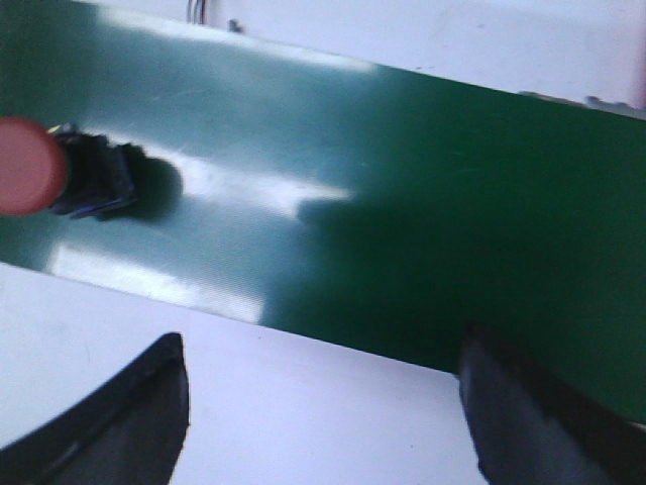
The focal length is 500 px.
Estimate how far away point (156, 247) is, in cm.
26.1
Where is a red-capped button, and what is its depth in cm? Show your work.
Location: (32, 157)
Edges: (33, 121), (33, 212)
Size in the image = 212 - 121 = 91 px
Physical size: about 3.1 cm
Depth = focal length * physical size / size in the image = 500 * 3.1 / 91 = 17.0 cm
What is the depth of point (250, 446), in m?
0.34
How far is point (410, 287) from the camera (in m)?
0.26
